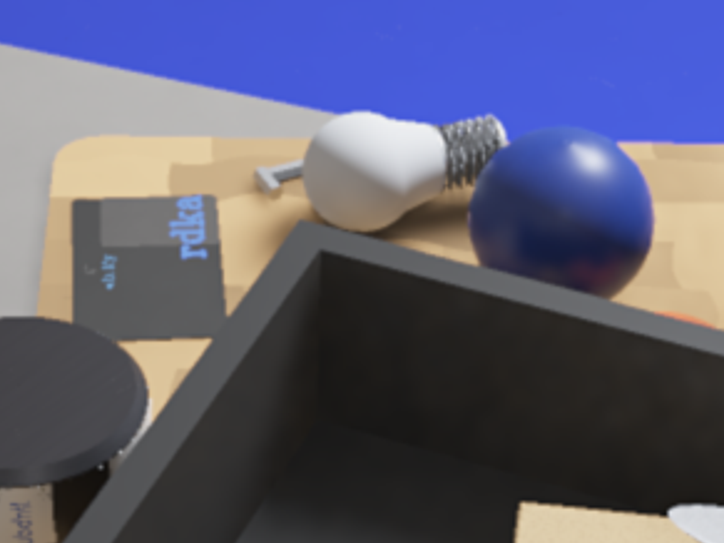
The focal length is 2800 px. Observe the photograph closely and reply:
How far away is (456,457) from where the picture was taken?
93.9cm

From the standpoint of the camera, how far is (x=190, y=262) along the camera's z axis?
1025 mm

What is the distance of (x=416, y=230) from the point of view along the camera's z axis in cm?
104.6

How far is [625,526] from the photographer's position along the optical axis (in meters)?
0.854

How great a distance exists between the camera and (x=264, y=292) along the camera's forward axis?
2.922 feet

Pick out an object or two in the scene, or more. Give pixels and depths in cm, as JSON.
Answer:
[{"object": "ball", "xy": [563, 212], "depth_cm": 96.3}, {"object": "bulb", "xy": [391, 165], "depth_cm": 101.9}]

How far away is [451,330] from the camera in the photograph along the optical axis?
0.908m
